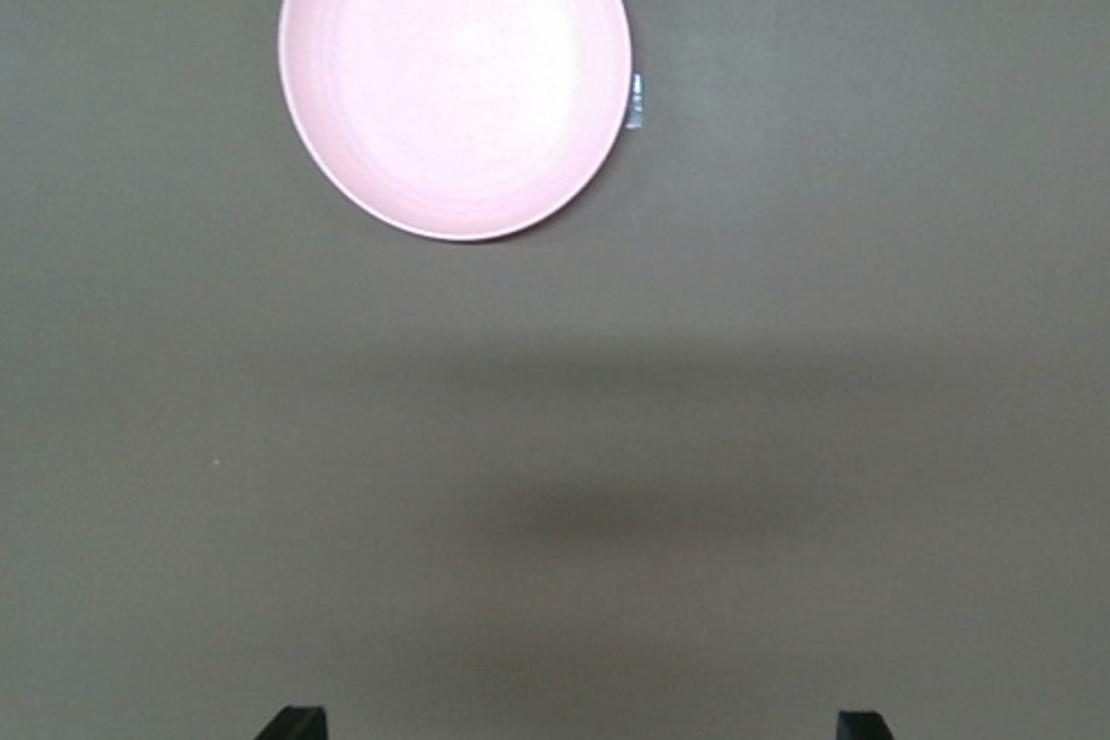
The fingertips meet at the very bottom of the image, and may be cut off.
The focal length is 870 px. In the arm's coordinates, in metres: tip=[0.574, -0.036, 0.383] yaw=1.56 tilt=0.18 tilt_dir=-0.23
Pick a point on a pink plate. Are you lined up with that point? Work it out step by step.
Pink plate: pixel (455, 54)
Going straight down, the gripper lands at: (646, 339)
Error right in the image ≈ -0.108 m
Error up in the image ≈ 0.171 m
Image right, in the arm's axes = (cos(yaw), sin(yaw)) = (cos(1.56), sin(1.56)) = (0.011, 1.000)
Image up, in the arm's axes = (-sin(yaw), cos(yaw)) = (-1.000, 0.011)
Move = error right × image right + error up × image up = -0.108 × (0.011, 1.000) + 0.171 × (-1.000, 0.011) = (-0.172, -0.106) m
New position = tip + move = (0.574, -0.036) + (-0.172, -0.106) = (0.402, -0.142) m
Length of the move = √((-0.172)² + (-0.106)²) = 0.202 m
Lined up (within 0.02 m)? 0.202 ≥ 0.02, so no
